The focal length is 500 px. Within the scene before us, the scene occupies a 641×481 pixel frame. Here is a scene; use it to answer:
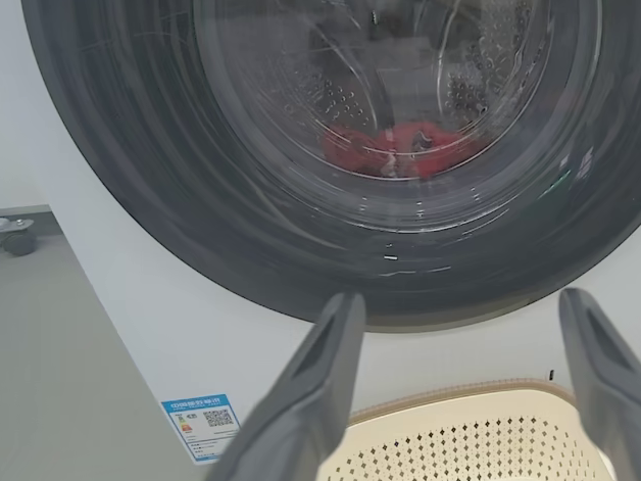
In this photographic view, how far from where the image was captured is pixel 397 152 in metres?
0.468

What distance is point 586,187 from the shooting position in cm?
35.3

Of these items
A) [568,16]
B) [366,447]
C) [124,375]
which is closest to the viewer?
[568,16]

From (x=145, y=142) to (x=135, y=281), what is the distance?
139 millimetres

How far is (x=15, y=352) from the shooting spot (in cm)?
82.6

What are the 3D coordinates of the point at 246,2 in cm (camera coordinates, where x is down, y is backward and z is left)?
(-16.7, -36.8, 5.2)

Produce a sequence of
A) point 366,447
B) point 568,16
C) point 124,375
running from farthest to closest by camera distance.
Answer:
point 124,375
point 366,447
point 568,16

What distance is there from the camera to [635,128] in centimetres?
32.5

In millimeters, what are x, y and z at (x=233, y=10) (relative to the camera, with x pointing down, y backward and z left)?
(-159, -365, 60)

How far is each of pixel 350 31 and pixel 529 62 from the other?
14.7 cm

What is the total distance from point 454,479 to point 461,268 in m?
0.236

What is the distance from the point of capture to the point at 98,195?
413 mm

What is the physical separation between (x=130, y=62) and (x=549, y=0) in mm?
292

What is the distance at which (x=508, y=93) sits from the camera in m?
0.405

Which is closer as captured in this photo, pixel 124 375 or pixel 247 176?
pixel 247 176

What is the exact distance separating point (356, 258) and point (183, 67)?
0.181 m

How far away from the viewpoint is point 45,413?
2.360 ft

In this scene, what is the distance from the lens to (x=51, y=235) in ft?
3.585

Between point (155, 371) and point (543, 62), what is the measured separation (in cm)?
43.7

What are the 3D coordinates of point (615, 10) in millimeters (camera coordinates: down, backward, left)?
(-159, -303, -199)

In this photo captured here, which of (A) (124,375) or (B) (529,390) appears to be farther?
(A) (124,375)

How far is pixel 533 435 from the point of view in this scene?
0.458 meters

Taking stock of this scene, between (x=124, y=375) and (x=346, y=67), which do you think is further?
(x=124, y=375)
